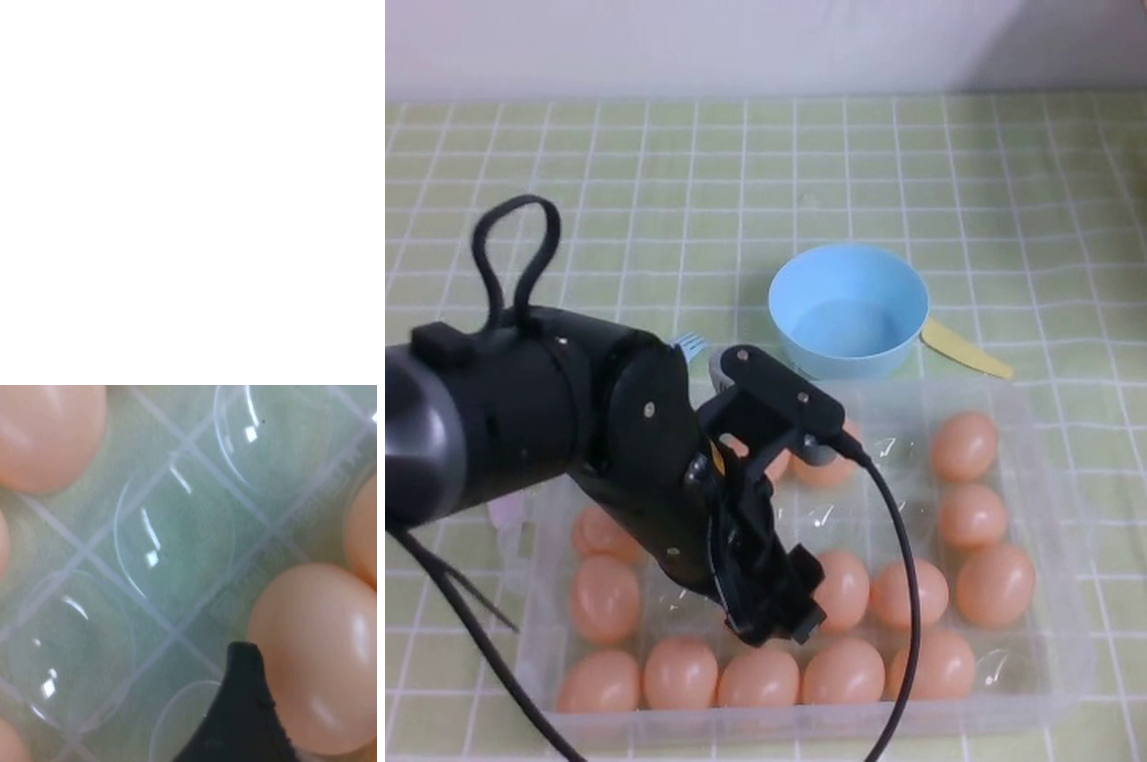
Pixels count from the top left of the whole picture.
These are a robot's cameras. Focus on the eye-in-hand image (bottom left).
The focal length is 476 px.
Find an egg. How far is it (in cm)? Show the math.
Pixel: (330, 656)
Endpoints: (295, 567), (367, 743)
Span in the image = sqrt((367 - 295)^2 + (743 - 567)^2) = 190 px
Actual span ≈ 5.1 cm
Depth = focal length * actual span / span in the image = 476 * 5.1 / 190 = 12.8 cm
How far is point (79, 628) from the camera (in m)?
0.155
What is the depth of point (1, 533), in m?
0.128
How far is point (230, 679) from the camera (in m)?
0.093
